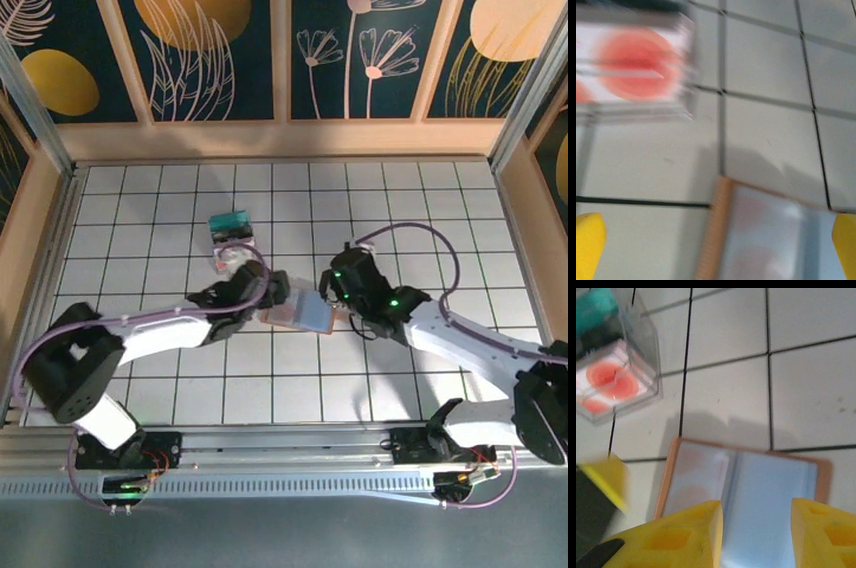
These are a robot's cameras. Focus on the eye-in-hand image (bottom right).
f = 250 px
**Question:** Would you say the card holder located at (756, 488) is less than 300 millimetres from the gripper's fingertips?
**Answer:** Yes.

